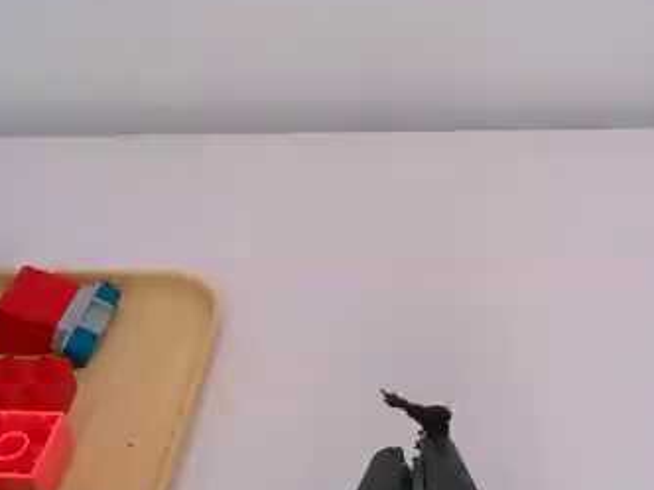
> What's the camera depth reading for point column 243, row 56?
About 22.3 inches
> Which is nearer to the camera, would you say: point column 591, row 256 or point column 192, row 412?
Point column 192, row 412
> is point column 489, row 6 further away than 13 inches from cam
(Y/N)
Y
